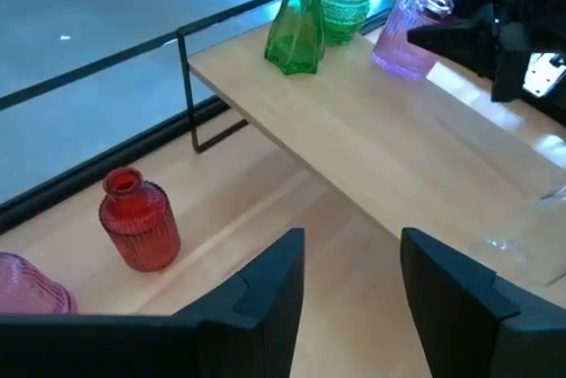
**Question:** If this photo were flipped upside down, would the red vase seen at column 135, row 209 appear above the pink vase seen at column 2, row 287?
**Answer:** no

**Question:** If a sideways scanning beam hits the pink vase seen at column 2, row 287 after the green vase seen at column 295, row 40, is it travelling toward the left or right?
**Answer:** left

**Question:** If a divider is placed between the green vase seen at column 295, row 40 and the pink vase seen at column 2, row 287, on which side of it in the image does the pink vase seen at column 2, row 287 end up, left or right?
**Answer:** left

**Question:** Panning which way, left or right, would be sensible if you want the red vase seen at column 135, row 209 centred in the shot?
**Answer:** left

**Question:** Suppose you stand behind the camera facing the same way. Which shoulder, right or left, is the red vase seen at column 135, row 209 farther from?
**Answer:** right

